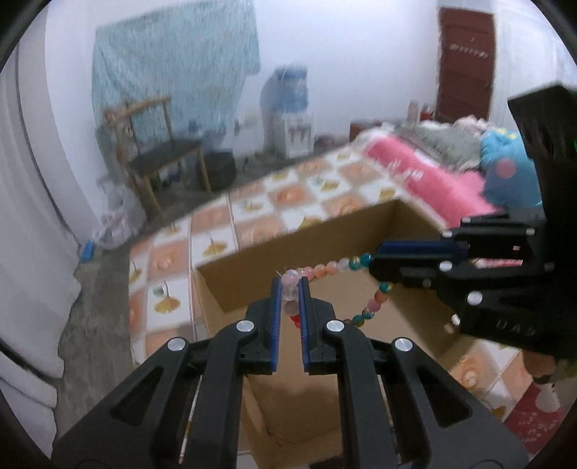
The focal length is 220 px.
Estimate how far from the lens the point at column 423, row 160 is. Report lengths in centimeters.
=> It's roughly 54.3 cm from the lens.
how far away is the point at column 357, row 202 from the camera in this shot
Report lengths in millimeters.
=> 468 mm from the camera.
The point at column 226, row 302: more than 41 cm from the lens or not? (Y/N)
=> N.
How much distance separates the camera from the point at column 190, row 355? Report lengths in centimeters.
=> About 6.1 cm from the camera.
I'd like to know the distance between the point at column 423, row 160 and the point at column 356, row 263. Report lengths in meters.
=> The distance is about 0.577 m.
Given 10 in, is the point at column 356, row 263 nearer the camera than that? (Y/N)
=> Y.
